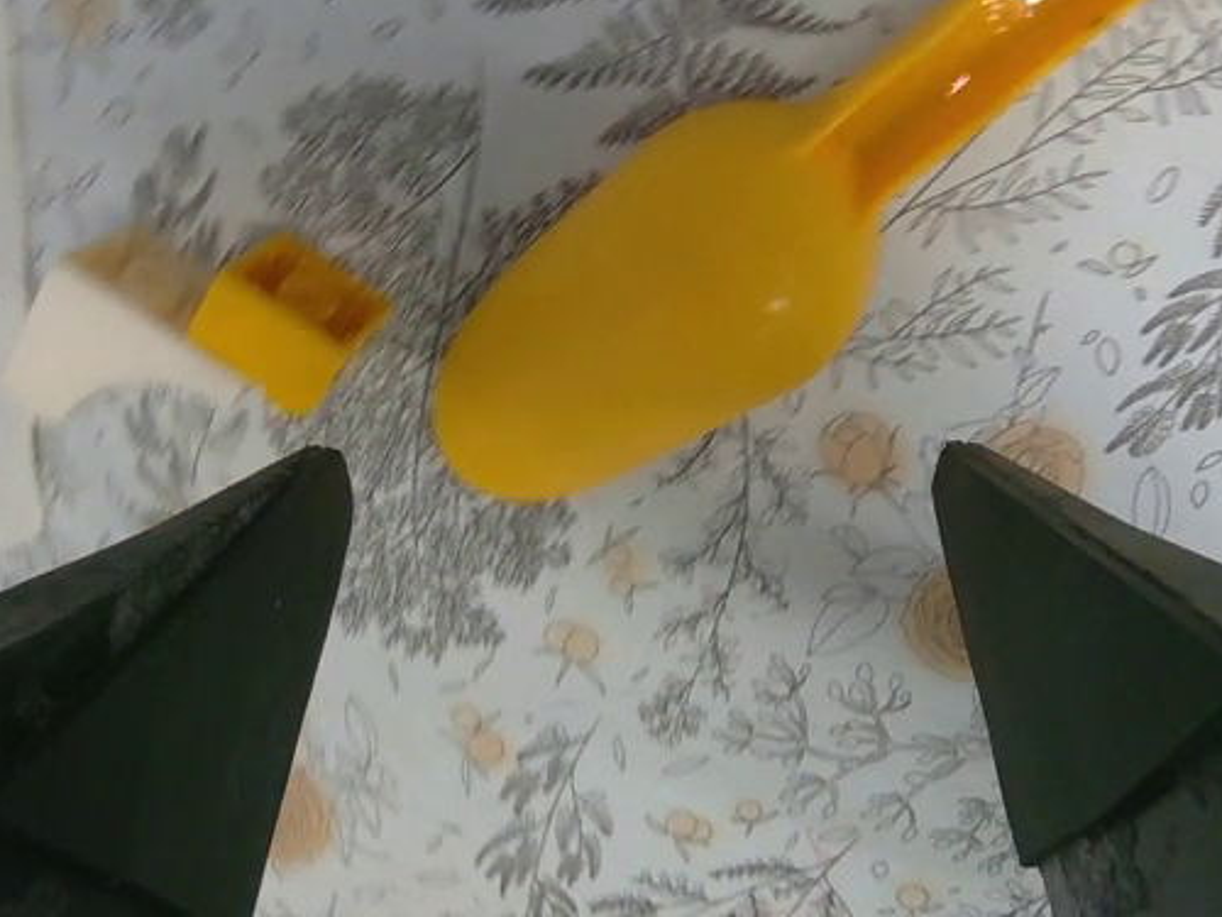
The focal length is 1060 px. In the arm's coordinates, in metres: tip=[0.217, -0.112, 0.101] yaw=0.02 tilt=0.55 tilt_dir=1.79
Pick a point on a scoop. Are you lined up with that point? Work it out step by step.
Scoop: at (678, 306)
Spot straight below the gripper: (685, 326)
Offset right in the picture ~ -0.002 m
Offset up in the picture ~ 0.004 m
Picture right, in the arm's axes = (cos(yaw), sin(yaw)) = (cos(0.02), sin(0.02)) = (1.000, 0.020)
Picture up, in the arm's axes = (-sin(yaw), cos(yaw)) = (-0.020, 1.000)
Move = offset right * picture right + offset up * picture up = -0.002 * (1.000, 0.020) + 0.004 * (-0.020, 1.000) = (-0.002, 0.004) m
New position = tip + move = (0.217, -0.112) + (-0.002, 0.004) = (0.215, -0.108) m
Distance to move = sqrt((-0.002)**2 + 0.004**2) = 0.004 m
Lined up (within 0.02 m)? 0.004 < 0.02, so yes
